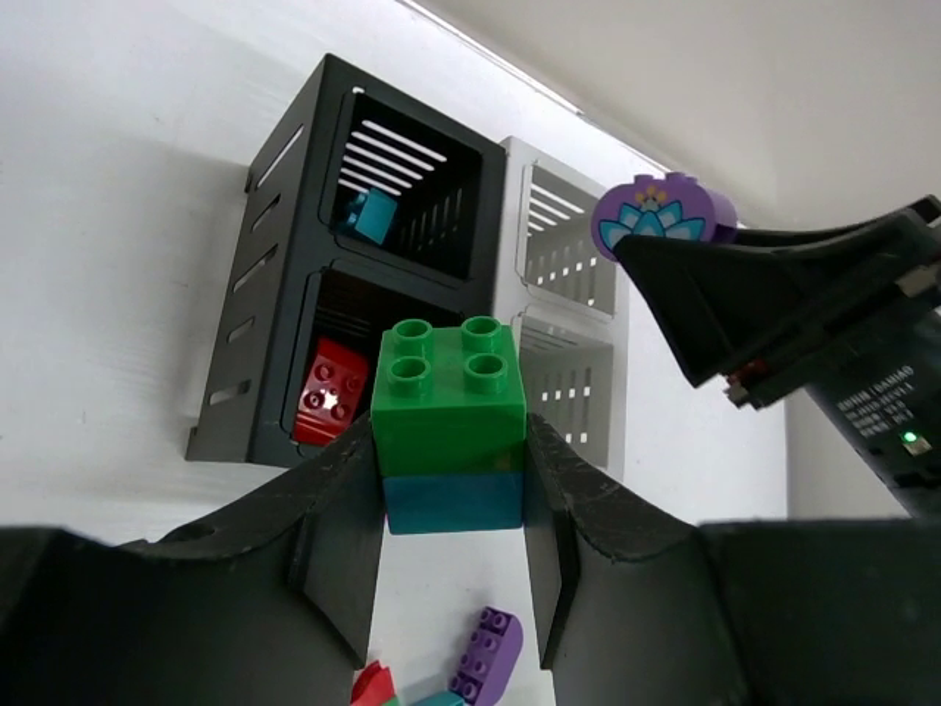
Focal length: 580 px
Does the green brick near [449, 400] stay within the width that fits between gripper fingers opened to 50 millimeters?
yes
Taking the white bin near [569, 361] as the starting point, is the teal brick near [478, 500] up or down in the frame?
down
What camera-frame translation would place the green brick near [449, 400] exactly where the teal brick near [478, 500] is (left/right, up/down, forward/back)? I need it in mm. Roughly is fine. Positive means left and up and forward.
(-6, -23, 13)
